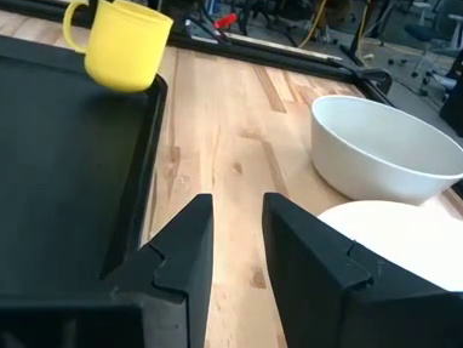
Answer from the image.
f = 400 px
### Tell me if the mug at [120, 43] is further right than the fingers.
no

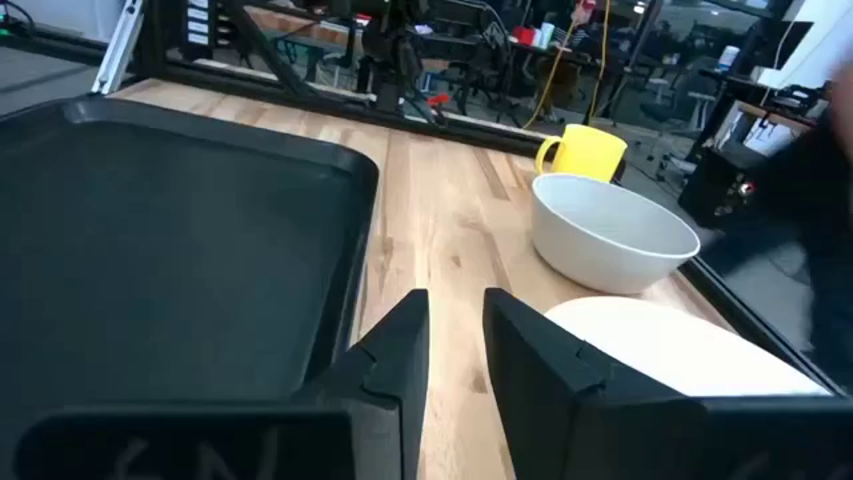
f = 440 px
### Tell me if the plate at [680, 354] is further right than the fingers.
yes

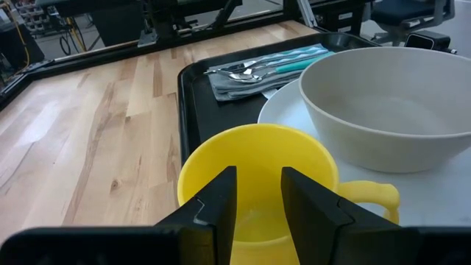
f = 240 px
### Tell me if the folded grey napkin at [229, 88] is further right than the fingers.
no

